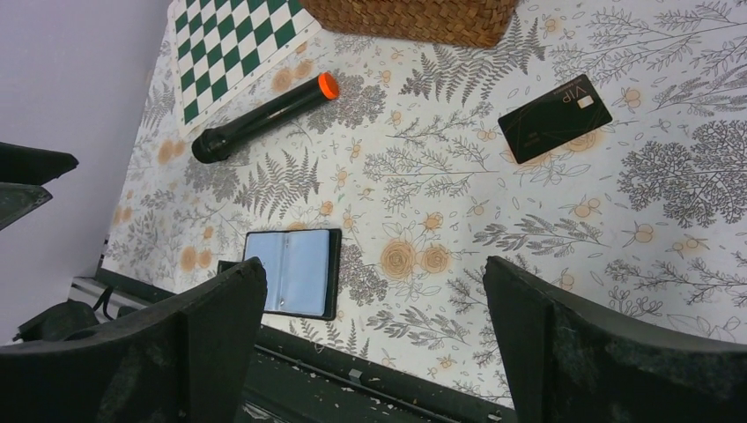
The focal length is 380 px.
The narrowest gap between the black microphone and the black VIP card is 20.3 cm.
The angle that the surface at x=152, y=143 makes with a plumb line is 90°.
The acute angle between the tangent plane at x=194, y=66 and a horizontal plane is 0°.
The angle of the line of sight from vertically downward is 33°.
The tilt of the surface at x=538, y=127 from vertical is 90°.
